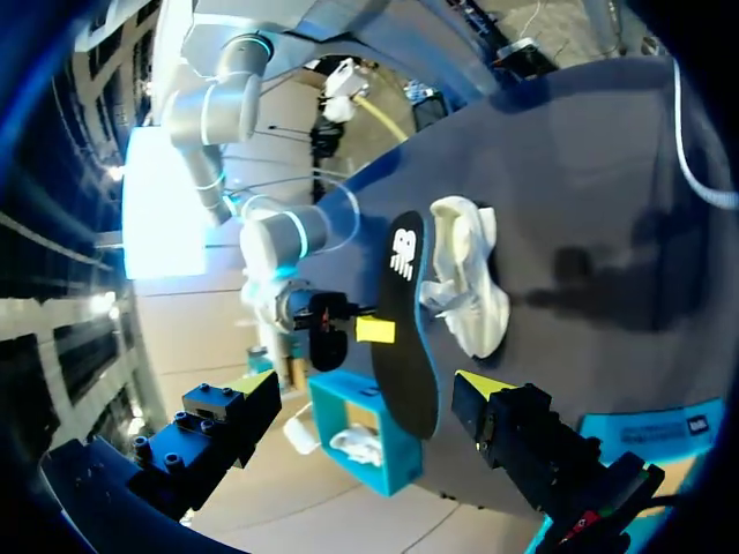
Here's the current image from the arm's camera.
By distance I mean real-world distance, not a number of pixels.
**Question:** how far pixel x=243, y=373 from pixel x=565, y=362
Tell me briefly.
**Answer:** It's about 258.2 cm.

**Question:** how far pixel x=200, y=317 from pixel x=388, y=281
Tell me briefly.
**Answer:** It's about 225.8 cm.

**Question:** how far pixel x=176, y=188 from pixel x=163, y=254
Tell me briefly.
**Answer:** It's about 45.7 cm.

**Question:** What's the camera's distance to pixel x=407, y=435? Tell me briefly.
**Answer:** 52.6 cm or so.

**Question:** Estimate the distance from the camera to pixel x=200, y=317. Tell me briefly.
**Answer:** Pixel x=200, y=317 sits about 185.8 cm away.

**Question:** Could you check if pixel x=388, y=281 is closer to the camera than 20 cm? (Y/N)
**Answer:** N

